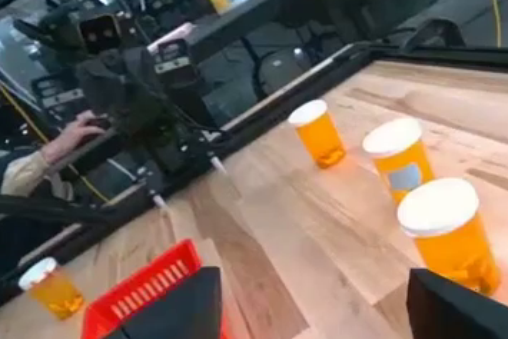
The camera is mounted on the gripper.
Query: Assuming x increases rightward, does the white cap at 438,206 have a larger x-coordinate than the image's centre pixel?
a) no
b) yes
Result: b) yes
Query: Tapping the red basket at 175,266 on its right edge sends it which way, toward the centre or away from the centre of the image?
a) away from the centre
b) toward the centre
Result: a) away from the centre
Query: Would the white cap at 438,206 have to move leftward in the picture to reach its centre?
a) no
b) yes
Result: b) yes
